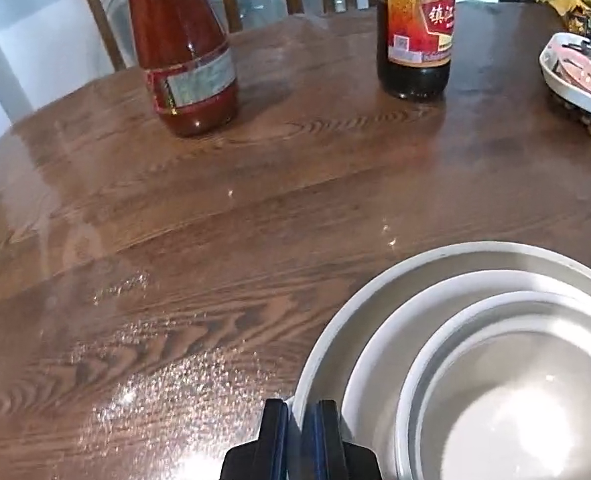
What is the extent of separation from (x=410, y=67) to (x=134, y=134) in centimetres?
24.6

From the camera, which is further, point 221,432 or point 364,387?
point 221,432

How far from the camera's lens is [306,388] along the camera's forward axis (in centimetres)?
12.0

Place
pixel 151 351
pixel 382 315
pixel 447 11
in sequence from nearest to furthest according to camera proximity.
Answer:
1. pixel 382 315
2. pixel 151 351
3. pixel 447 11

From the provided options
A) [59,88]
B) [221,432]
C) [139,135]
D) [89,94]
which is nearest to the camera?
[221,432]

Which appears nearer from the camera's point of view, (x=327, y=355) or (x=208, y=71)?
(x=327, y=355)

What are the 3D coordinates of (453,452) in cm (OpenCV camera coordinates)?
(5.4, 7.0, 11.9)

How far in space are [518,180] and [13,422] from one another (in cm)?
36.8

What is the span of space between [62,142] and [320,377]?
1.276ft

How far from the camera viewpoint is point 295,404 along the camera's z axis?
117mm

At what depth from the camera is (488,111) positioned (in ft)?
1.044

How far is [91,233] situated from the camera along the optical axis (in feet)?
0.914

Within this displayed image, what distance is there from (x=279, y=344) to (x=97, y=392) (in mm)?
106

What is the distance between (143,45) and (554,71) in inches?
12.98

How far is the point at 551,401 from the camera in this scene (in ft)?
0.389

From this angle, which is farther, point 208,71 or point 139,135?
point 139,135

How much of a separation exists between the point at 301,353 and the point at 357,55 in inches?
12.90

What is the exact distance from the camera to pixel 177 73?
0.932ft

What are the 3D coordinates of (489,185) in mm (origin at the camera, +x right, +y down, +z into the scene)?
(131, -41, 260)

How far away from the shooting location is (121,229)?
0.275 meters

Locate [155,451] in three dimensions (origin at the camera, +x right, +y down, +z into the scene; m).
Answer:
(-0.069, 0.100, 0.174)

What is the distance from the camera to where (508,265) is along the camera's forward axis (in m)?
0.138

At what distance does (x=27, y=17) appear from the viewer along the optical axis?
0.952 m
